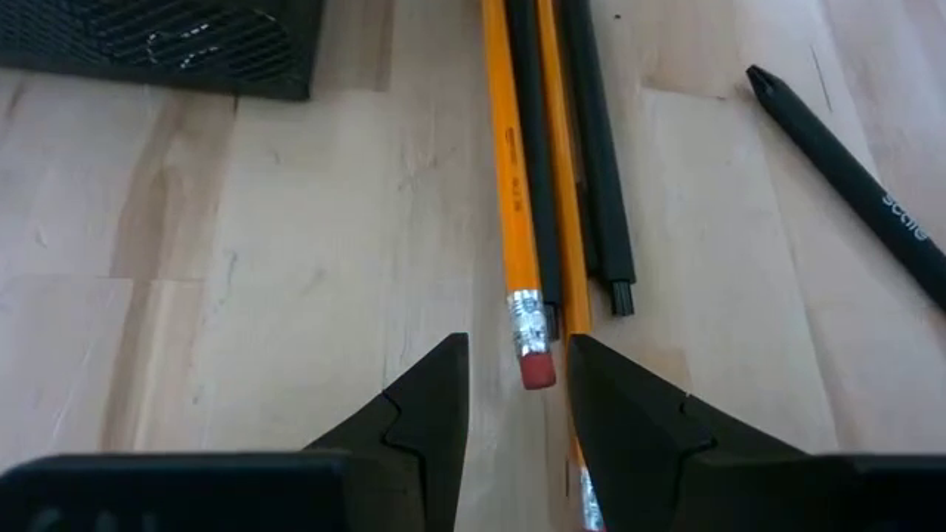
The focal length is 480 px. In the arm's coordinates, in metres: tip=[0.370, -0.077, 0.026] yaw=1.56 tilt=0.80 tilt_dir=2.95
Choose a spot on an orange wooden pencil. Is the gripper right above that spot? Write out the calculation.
Orange wooden pencil: pixel (521, 259)
Going straight down, the gripper lands at: (514, 361)
Error right in the image ≈ 0.003 m
Error up in the image ≈ 0.027 m
Image right, in the arm's axes = (cos(yaw), sin(yaw)) = (cos(1.56), sin(1.56)) = (0.011, 1.000)
Image up, in the arm's axes = (-sin(yaw), cos(yaw)) = (-1.000, 0.011)
Move = error right × image right + error up × image up = 0.003 × (0.011, 1.000) + 0.027 × (-1.000, 0.011) = (-0.027, 0.003) m
Target = tip + move = (0.370, -0.077) + (-0.027, 0.003) = (0.343, -0.074) m
Distance to move = √((-0.027)² + 0.003²) = 0.027 m
Lined up (within 0.02 m)? 0.027 ≥ 0.02, so no
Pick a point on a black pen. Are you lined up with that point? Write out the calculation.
Black pen: pixel (895, 226)
Going straight down, the gripper lands at: (514, 361)
Error right in the image ≈ 0.132 m
Error up in the image ≈ 0.051 m
Image right, in the arm's axes = (cos(yaw), sin(yaw)) = (cos(1.56), sin(1.56)) = (0.011, 1.000)
Image up, in the arm's axes = (-sin(yaw), cos(yaw)) = (-1.000, 0.011)
Move = error right × image right + error up × image up = 0.132 × (0.011, 1.000) + 0.051 × (-1.000, 0.011) = (-0.050, 0.133) m
Target = tip + move = (0.370, -0.077) + (-0.050, 0.133) = (0.320, 0.056) m
Distance to move = √((-0.050)² + 0.133²) = 0.142 m
Lined up (within 0.02 m)? 0.142 ≥ 0.02, so no
